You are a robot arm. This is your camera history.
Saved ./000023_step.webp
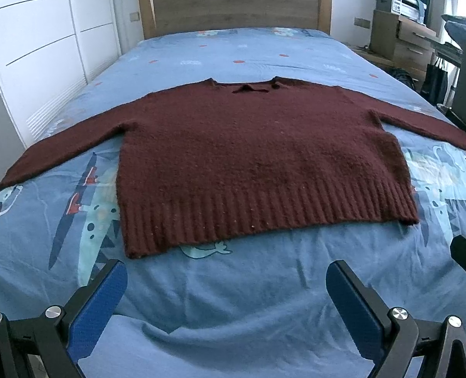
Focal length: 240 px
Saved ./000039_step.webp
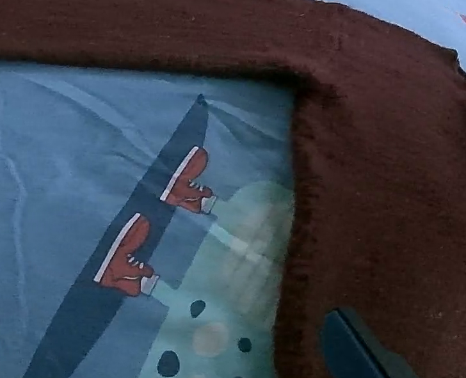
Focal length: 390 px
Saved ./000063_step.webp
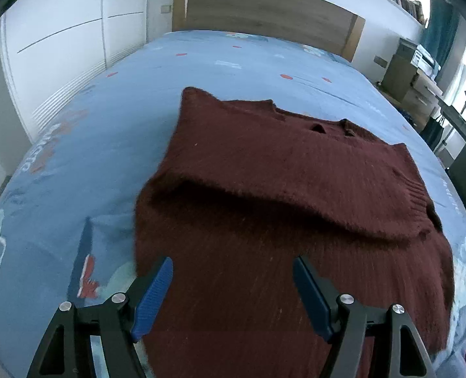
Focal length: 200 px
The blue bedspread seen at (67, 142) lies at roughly 24.9 centimeters from the camera.
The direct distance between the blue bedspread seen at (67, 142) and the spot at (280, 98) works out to 43.2 centimeters.
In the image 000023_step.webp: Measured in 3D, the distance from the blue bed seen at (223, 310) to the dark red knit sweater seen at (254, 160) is 19.2 centimeters.
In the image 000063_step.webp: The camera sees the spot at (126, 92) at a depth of 35.4 centimeters.
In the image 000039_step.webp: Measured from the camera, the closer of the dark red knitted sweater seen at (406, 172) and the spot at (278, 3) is the dark red knitted sweater seen at (406, 172).
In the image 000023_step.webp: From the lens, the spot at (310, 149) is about 32.2 centimeters away.
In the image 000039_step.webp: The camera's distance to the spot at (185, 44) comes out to 27.9 centimeters.
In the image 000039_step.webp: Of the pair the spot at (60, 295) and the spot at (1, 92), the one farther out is the spot at (1, 92).
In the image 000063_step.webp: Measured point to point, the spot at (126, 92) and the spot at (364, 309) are 48.8 centimeters apart.
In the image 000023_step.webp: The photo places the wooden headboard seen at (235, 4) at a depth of 137.7 centimeters.
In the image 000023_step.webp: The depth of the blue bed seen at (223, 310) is 20.8 centimeters.
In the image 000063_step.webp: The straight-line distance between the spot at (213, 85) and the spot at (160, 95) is 11.7 centimeters.
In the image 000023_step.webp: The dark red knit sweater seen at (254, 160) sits 31.3 centimeters from the camera.
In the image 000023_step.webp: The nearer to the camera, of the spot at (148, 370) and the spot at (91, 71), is the spot at (148, 370).
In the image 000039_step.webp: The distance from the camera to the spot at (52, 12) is 27.4 centimeters.
